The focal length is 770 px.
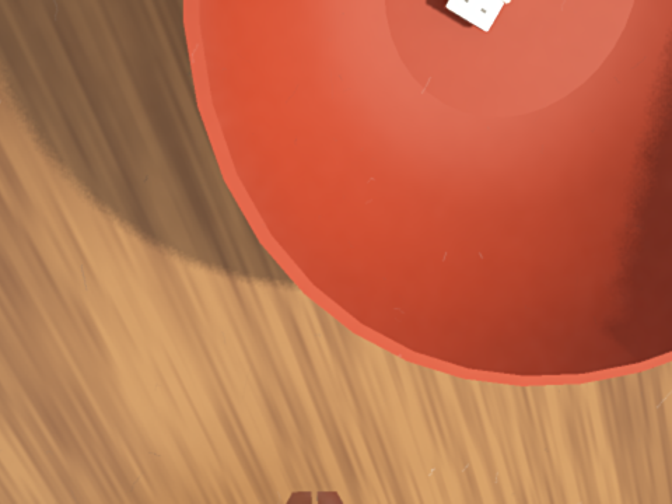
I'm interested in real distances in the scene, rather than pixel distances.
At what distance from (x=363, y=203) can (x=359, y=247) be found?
0.048 ft

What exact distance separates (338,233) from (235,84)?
4.8cm

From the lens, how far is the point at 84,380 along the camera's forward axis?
0.800 ft

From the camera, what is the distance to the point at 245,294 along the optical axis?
0.800 feet

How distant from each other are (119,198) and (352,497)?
0.141m

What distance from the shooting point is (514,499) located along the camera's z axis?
0.301 meters

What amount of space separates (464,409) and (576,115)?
0.111m

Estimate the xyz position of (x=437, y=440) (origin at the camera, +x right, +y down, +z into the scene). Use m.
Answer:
(0.037, 0.069, 0.282)

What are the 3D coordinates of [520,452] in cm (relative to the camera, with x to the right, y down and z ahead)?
(6.9, 7.6, 29.2)

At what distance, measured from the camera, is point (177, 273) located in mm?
236

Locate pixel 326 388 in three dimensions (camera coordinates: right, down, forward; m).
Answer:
(-0.003, 0.047, 0.264)

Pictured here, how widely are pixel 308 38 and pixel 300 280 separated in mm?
70

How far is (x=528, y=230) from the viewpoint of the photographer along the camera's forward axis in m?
0.232

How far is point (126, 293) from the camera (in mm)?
235

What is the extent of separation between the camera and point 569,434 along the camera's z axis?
0.294 metres

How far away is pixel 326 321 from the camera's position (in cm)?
25.3

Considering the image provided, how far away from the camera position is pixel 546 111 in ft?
0.773
